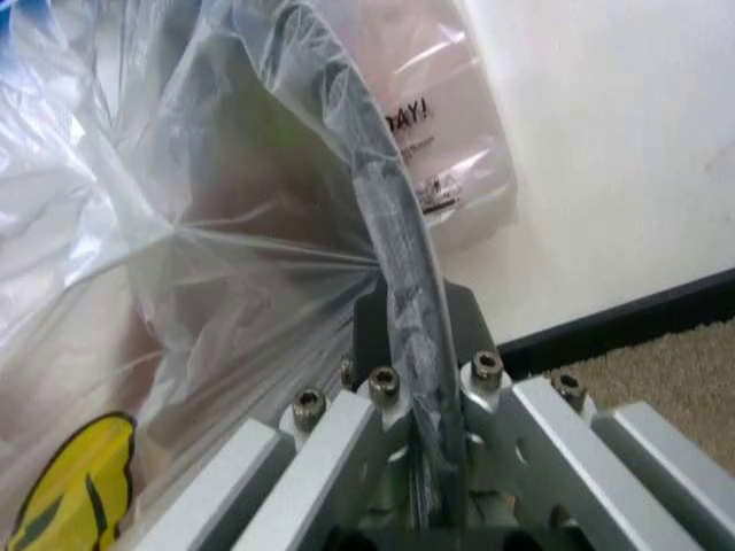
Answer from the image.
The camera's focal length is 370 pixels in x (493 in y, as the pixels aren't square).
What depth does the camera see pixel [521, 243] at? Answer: 40.1 centimeters
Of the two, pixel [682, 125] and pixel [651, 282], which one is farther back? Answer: pixel [651, 282]
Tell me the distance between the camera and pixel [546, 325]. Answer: 44.8 centimeters
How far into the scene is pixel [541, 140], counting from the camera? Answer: 34.8 centimeters
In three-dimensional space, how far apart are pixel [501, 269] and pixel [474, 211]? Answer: 8.8 centimeters
